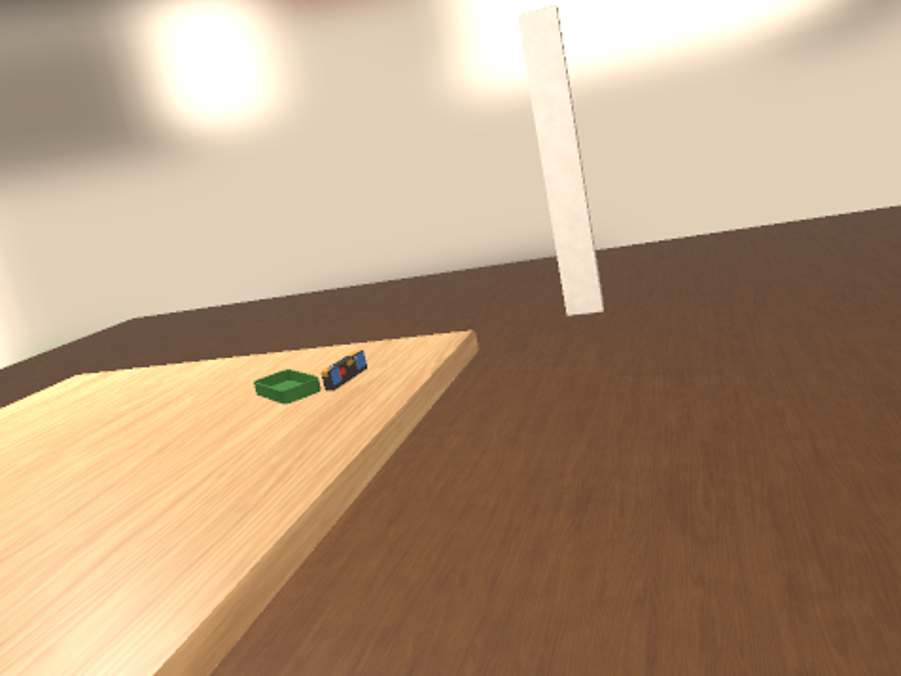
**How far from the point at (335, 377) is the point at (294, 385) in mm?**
72mm

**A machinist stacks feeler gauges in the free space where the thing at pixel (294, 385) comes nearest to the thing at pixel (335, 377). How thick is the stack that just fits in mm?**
7mm

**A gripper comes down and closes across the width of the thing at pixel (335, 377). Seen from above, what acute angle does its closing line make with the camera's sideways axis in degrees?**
27°

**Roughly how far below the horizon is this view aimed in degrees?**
14°

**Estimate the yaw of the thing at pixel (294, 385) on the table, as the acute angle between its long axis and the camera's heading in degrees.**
36°

